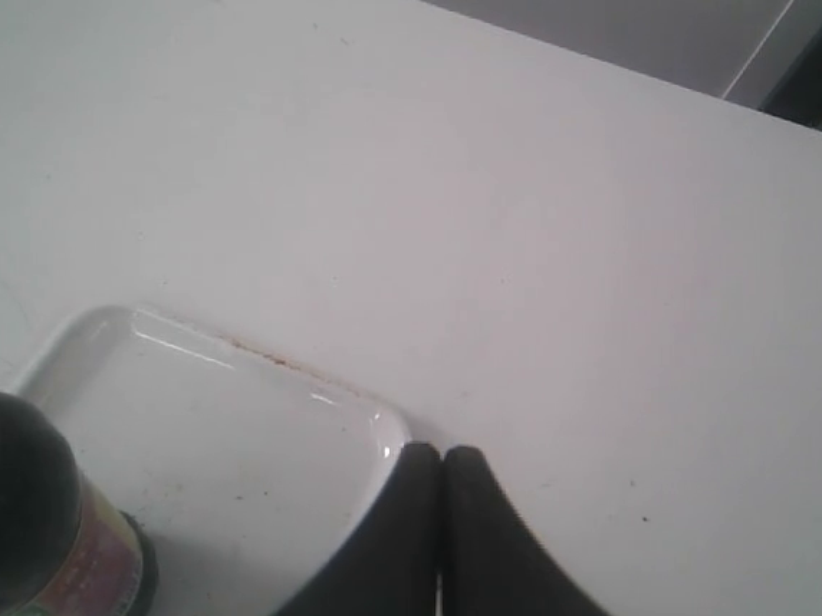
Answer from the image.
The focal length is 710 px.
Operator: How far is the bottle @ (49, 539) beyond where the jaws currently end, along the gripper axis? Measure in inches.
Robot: about 2.4 in
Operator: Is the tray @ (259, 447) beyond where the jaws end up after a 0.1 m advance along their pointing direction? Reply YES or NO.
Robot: YES
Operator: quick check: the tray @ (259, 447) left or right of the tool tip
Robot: left
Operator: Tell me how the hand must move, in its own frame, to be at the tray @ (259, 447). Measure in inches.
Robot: left by 3.6 in, down by 4.7 in, forward by 8.5 in
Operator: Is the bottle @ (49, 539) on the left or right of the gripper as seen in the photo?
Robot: left
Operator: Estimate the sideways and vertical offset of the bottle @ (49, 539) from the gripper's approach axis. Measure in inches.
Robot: left by 4.2 in, down by 2.1 in
